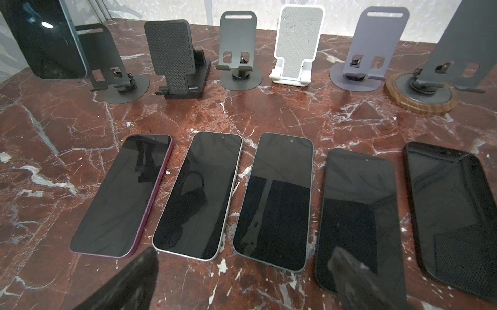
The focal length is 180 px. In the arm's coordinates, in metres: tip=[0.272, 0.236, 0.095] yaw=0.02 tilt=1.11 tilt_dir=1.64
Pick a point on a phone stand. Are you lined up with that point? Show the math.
Phone stand: at (356, 74)
Where the gripper would land if lowered vertically: (249, 273)
Offset right in the picture ≈ 0.171 m
Offset up in the picture ≈ 0.235 m
Picture right, in the arm's axes = (cos(yaw), sin(yaw)) = (cos(0.02), sin(0.02)) = (1.000, 0.020)
Picture up, in the arm's axes = (-sin(yaw), cos(yaw)) = (-0.020, 1.000)
Move = offset right × picture right + offset up × picture up = 0.171 × (1.000, 0.020) + 0.235 × (-0.020, 1.000) = (0.166, 0.238) m
Target = tip + move = (0.272, 0.236) + (0.166, 0.238) = (0.438, 0.474) m
Distance to move = √(0.166² + 0.238²) = 0.290 m
Lined up (within 0.02 m)? 0.290 ≥ 0.02, so no
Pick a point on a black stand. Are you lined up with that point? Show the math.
Black stand: at (180, 62)
Where the gripper would land if lowered vertically: (249, 273)
Offset right in the picture ≈ -0.098 m
Offset up in the picture ≈ 0.260 m
Picture right, in the arm's axes = (cos(yaw), sin(yaw)) = (cos(0.02), sin(0.02)) = (1.000, 0.020)
Picture up, in the arm's axes = (-sin(yaw), cos(yaw)) = (-0.020, 1.000)
Move = offset right × picture right + offset up × picture up = -0.098 × (1.000, 0.020) + 0.260 × (-0.020, 1.000) = (-0.103, 0.258) m
Target = tip + move = (0.272, 0.236) + (-0.103, 0.258) = (0.169, 0.494) m
Distance to move = √((-0.103)² + 0.258²) = 0.278 m
Lined up (within 0.02 m)? 0.278 ≥ 0.02, so no
